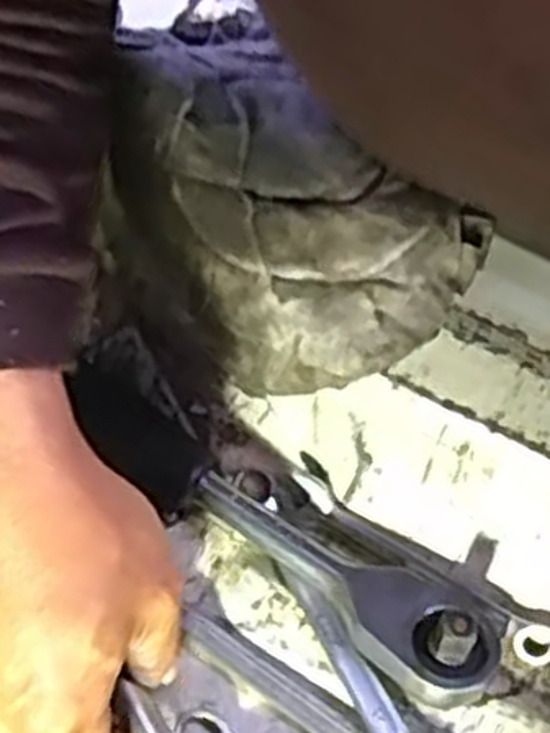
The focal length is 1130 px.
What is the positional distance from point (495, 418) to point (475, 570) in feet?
0.200

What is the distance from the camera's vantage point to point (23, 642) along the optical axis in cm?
36.0

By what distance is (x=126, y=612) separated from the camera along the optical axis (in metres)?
0.375

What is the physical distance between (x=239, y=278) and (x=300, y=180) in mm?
47

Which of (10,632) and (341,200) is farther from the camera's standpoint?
(341,200)

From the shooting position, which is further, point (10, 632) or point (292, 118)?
point (292, 118)

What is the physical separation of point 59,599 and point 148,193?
186 millimetres

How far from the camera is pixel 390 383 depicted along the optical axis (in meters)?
0.451

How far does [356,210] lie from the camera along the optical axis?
47.0 cm

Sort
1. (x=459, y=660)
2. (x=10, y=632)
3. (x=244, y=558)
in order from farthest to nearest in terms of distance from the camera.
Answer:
1. (x=244, y=558)
2. (x=459, y=660)
3. (x=10, y=632)

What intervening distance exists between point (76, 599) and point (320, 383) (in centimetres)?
14.3

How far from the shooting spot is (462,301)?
1.507ft

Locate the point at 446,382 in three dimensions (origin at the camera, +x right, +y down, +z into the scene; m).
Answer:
(0.068, 0.006, 0.447)

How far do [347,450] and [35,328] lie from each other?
5.76 inches

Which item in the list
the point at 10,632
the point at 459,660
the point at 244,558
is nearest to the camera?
the point at 10,632

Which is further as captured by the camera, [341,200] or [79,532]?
[341,200]

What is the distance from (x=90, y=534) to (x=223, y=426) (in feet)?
0.430

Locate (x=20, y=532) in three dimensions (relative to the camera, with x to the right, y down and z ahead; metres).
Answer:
(-0.079, 0.052, 0.358)

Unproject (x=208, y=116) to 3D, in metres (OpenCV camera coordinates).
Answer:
(-0.025, -0.097, 0.473)

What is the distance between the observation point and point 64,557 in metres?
0.362

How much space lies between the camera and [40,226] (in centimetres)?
36.3

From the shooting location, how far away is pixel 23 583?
35.9cm

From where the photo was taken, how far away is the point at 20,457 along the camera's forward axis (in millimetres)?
358
